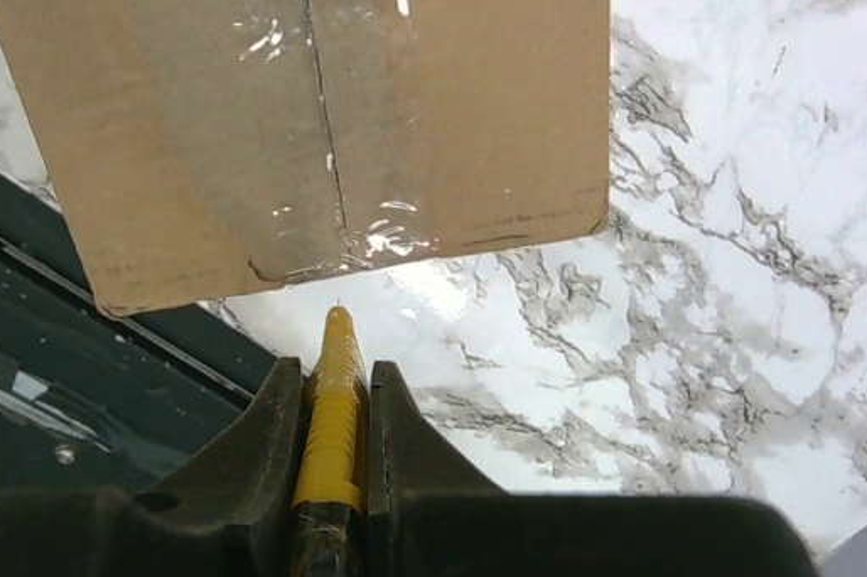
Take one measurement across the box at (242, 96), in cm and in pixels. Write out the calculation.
Physical size ≈ 16.0 cm
Edge pixels: (21, 96), (608, 96)
Apparent size = 608 − 21 = 587 px
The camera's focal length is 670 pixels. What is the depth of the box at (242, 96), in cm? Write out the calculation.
Distance = focal length × physical size ÷ apparent size = 670 × 16.0 ÷ 587 = 18.3 cm
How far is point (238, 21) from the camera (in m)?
0.17
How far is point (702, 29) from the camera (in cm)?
28.2
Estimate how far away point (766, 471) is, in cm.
39.3
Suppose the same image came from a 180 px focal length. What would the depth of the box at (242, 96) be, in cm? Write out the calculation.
Distance = focal length × physical size ÷ apparent size = 180 × 16.0 ÷ 587 = 4.9 cm
